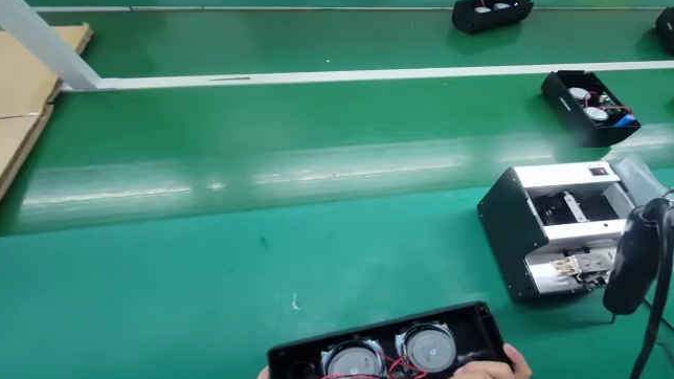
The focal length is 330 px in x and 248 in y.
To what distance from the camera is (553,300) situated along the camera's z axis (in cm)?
36.6

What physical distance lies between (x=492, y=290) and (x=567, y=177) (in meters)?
0.211

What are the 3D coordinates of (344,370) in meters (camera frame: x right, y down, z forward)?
(0.008, 0.233, 0.313)

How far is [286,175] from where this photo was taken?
57.4 cm

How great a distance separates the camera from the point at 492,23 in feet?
2.813

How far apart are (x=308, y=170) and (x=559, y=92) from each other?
0.534 metres

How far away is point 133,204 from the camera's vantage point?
1.835 feet

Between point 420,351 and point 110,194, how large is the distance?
0.534 metres

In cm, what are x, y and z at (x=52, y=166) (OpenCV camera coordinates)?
(-44.7, -4.6, 64.4)

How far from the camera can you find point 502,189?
36.9 centimetres

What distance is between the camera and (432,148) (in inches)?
22.76

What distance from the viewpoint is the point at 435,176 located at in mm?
530

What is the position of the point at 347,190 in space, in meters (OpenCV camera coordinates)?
(0.020, 0.004, 0.524)

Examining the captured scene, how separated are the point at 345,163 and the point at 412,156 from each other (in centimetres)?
11.6

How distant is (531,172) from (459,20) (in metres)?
0.791

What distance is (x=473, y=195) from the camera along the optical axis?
0.493 metres

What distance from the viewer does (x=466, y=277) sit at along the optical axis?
403mm
